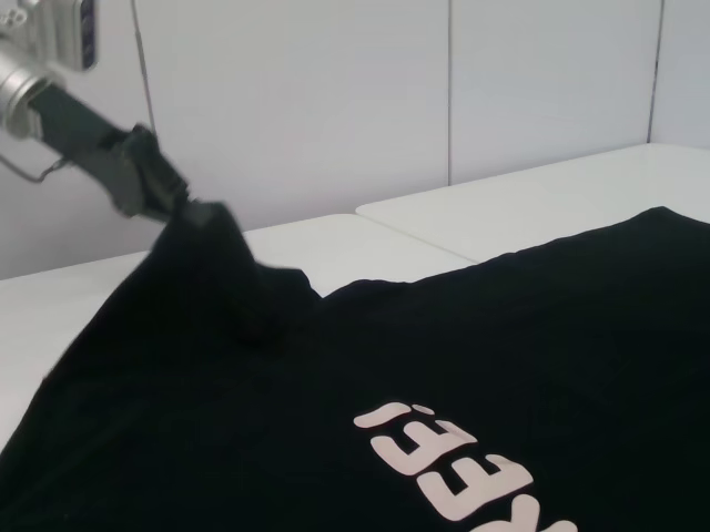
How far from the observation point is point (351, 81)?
874mm

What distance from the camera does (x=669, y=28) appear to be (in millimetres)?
1077

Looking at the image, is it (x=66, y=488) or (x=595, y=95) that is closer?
(x=66, y=488)

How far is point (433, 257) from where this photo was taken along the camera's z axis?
0.679m

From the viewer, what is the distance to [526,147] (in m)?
1.044

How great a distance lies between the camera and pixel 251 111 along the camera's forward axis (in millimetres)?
824

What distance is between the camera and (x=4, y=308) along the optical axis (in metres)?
0.608

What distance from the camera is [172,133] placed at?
789 millimetres

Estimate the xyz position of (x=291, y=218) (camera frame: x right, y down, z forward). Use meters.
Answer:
(-0.094, -0.065, 0.893)

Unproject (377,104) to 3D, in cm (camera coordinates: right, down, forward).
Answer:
(2.1, -21.8, 90.2)

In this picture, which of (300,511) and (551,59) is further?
(551,59)

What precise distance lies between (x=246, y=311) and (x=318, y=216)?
430 millimetres

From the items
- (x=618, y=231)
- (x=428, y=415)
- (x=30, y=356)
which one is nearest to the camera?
(x=428, y=415)

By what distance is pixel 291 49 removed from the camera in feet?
2.705

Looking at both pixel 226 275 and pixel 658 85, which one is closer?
pixel 226 275

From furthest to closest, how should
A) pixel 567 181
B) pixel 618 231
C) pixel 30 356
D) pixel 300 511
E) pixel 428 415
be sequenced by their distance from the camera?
pixel 567 181
pixel 618 231
pixel 30 356
pixel 428 415
pixel 300 511

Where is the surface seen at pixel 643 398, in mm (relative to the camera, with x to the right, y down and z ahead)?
(172, 80, 413)

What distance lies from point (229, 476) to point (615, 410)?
0.742 ft

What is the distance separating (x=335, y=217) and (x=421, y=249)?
17.5 cm

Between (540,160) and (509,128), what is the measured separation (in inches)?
3.44

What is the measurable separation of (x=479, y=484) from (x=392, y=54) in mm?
674

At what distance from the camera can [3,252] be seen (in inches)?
29.17

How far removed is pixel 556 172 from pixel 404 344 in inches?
24.44
